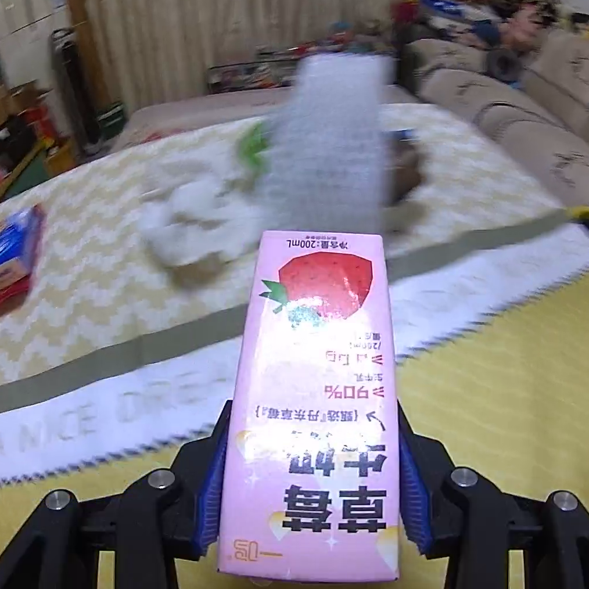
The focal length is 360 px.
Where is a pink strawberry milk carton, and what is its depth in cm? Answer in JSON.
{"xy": [311, 482], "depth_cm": 8.3}
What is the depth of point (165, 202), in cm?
27.6
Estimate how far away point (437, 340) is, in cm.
20.2
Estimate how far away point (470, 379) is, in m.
0.187
